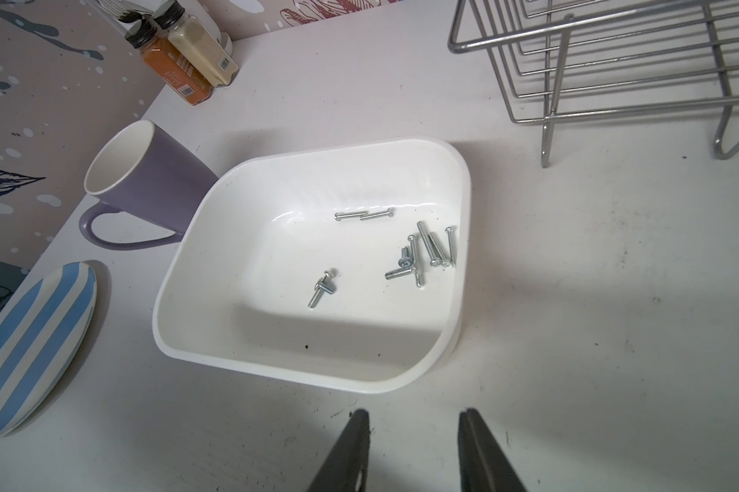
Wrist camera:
In the photo, the white box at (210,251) is found to the left of the gripper.
The approach depth from the fingertips to the white box is about 174 mm.
